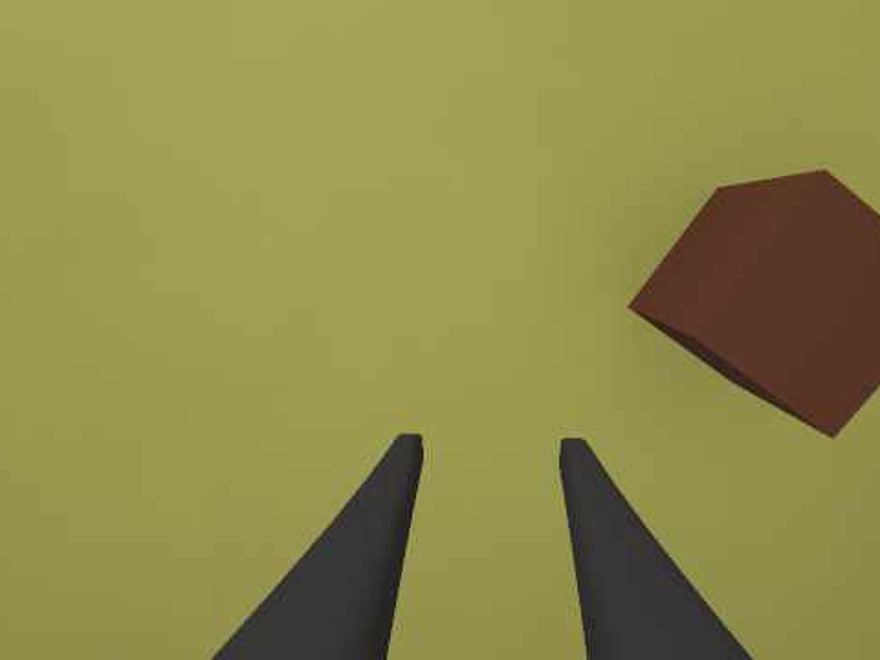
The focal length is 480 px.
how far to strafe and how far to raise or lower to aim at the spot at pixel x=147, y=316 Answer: Left 0.092 meters, then up 0.003 meters
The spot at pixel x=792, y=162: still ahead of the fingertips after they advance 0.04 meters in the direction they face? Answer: Yes
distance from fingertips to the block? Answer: About 0.066 meters
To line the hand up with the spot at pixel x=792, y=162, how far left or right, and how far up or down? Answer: Right 0.077 meters, then up 0.039 meters
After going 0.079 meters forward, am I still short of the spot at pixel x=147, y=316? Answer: No
